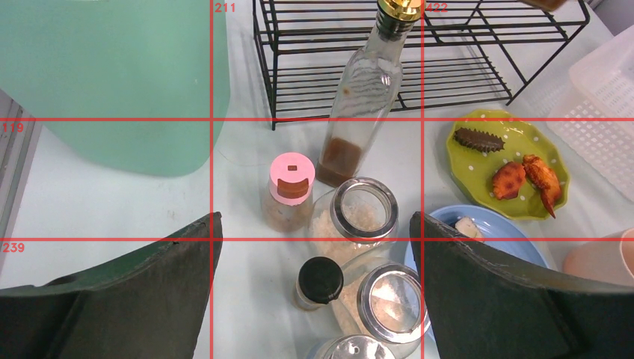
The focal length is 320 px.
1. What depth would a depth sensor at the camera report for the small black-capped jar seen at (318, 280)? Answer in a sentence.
From the lens, the small black-capped jar seen at (318, 280) is about 11.2 inches away.
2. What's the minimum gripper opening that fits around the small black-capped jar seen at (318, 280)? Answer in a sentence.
A gripper closing on the small black-capped jar seen at (318, 280) needs an opening of about 1.7 inches.
